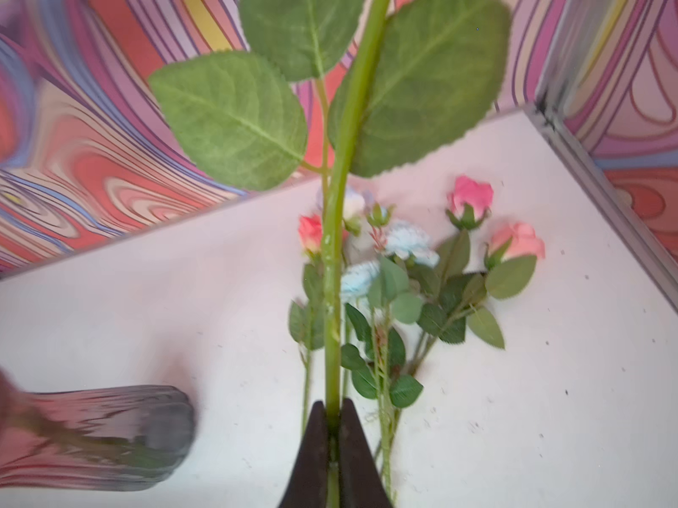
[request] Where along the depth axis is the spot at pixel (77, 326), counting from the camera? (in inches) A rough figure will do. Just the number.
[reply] 19
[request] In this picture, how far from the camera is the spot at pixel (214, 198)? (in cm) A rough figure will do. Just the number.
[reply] 56
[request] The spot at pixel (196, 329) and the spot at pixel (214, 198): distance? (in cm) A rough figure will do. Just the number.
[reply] 25
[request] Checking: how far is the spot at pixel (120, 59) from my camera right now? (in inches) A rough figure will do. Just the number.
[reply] 14
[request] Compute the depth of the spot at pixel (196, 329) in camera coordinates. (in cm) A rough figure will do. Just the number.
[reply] 42
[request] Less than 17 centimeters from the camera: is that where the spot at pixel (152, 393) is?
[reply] no
